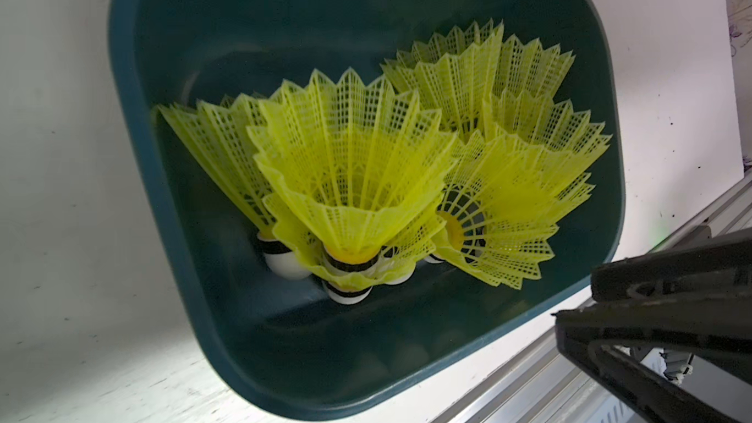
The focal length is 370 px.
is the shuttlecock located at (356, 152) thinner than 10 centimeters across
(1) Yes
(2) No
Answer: 1
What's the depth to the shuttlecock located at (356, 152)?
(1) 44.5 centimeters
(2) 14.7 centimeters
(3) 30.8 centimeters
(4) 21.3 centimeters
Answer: 2
